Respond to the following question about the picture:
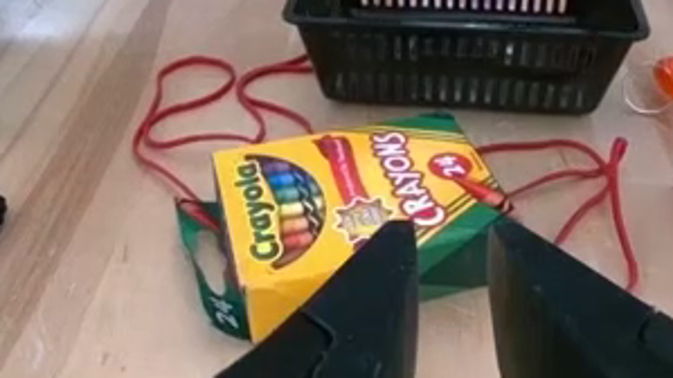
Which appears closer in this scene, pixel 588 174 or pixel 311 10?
pixel 588 174

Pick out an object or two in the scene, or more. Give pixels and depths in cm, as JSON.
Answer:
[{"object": "crayon box", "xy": [338, 205], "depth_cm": 25.5}]

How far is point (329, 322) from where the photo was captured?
0.244 ft

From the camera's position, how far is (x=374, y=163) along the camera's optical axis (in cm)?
27.1

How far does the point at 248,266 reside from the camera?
23.8 cm

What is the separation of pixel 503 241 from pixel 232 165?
0.619 feet

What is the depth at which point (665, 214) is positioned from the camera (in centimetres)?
28.1

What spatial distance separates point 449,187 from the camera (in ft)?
0.850

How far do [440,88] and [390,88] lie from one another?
2.3 centimetres

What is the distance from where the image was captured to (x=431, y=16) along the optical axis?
15.71 inches

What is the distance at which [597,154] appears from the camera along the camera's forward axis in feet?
1.028

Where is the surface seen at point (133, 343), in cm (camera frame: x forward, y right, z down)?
(25.0, -6.6, 5.0)

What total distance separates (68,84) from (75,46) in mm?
42

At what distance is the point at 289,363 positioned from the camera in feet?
0.219

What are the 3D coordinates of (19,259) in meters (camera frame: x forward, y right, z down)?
(0.283, -0.118, 0.026)

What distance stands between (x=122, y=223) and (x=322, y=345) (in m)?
0.240

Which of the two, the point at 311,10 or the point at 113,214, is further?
the point at 311,10

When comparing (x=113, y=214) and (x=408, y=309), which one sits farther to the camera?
(x=113, y=214)
